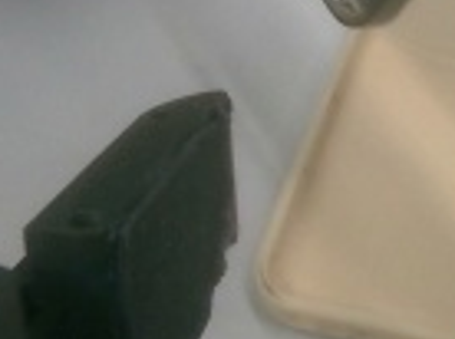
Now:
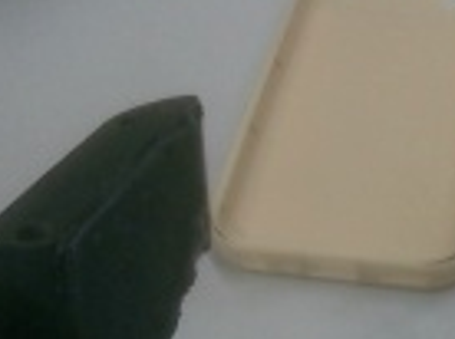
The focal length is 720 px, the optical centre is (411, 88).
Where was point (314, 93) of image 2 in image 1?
[371, 135]
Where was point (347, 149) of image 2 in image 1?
[403, 203]
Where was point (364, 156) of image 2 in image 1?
[420, 213]
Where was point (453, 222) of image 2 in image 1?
out of view
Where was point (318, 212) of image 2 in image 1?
[369, 270]
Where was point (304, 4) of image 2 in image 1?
[365, 33]
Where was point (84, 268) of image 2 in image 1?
on the gripper
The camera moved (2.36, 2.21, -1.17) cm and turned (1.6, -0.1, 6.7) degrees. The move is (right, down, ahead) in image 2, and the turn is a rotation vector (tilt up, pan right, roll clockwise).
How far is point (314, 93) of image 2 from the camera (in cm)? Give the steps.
Same point in image 1: (371, 135)
Lens distortion: small
Corrected for the turn = (371, 135) rotated by (-1.6, 0.1, -6.7) degrees = (379, 159)
Parallax in y = 159 - 93 = 66 px
Pixels from centre = 159 - 88 = 71 px
Depth = (focal length · move down - pixels from centre · move ahead) / parallax = (720 · 2.21 - 71 · (-1.17)) / 66 = (1591.2 - (-83.07)) / 66 = 1674.27 / 66 = 25.4 cm
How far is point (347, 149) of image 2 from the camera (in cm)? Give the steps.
Same point in image 1: (403, 203)
Lens distortion: small
Corrected for the turn = (403, 203) rotated by (-1.6, 0.1, -6.7) degrees = (419, 224)
Parallax in y = 224 - 149 = 75 px
Pixels from centre = 224 - 88 = 136 px
Depth = (focal length · move down - pixels from centre · move ahead) / parallax = (720 · 2.21 - 136 · (-1.17)) / 75 = (1591.2 - (-159.12)) / 75 = 1750.32 / 75 = 23.3 cm
